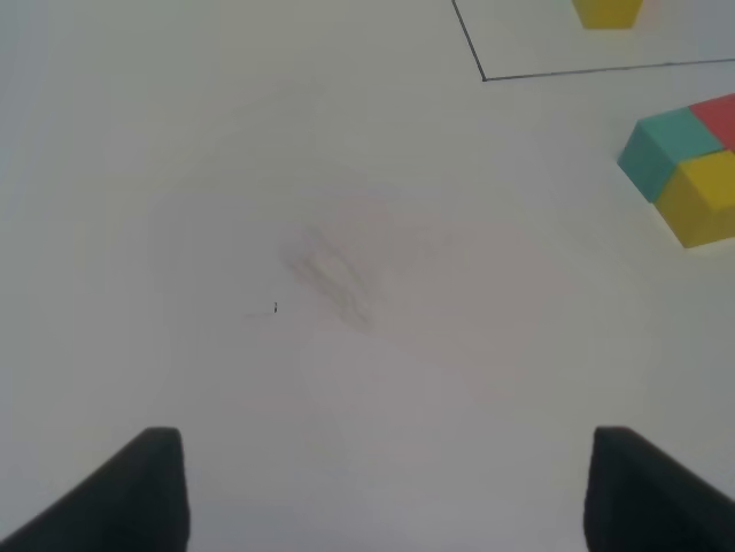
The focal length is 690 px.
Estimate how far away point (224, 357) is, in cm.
38.6
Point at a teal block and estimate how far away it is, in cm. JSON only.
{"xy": [667, 138], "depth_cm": 45.6}
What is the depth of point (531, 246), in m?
0.445
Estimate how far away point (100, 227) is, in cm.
43.1
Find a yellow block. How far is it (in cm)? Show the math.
Position in the image: (695, 204)
Edges: (694, 159), (694, 245)
Apparent span = 245 − 159 = 86 px
True span ≈ 5.4 cm
Distance = focal length × true span / apparent span = 690 × 5.4 / 86 = 43.3 cm
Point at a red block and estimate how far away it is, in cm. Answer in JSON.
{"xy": [716, 112], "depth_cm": 46.4}
